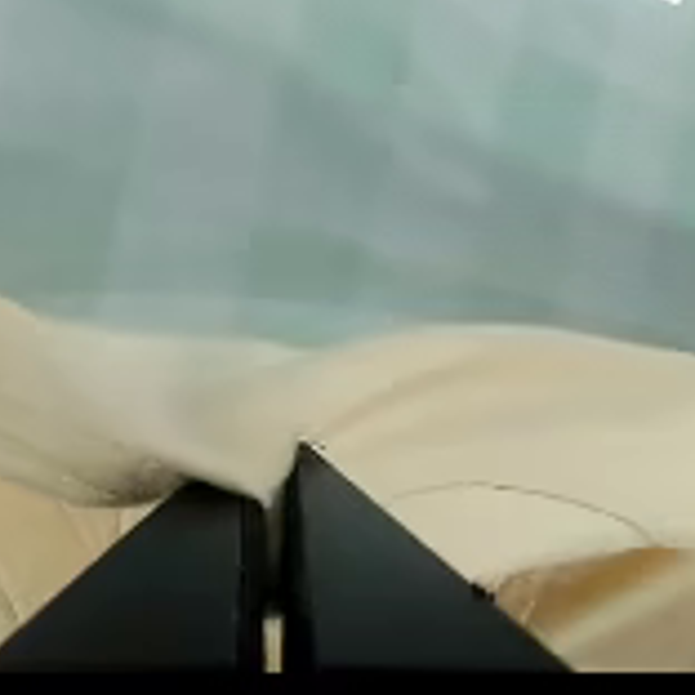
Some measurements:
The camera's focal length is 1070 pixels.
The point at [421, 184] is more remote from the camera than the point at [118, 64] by 5.5 cm.
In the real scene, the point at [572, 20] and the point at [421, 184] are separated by 8.3 cm, point to point.
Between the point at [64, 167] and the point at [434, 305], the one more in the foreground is the point at [64, 167].
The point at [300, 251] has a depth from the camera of 30.7 cm.
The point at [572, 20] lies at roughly 35.5 cm from the camera.
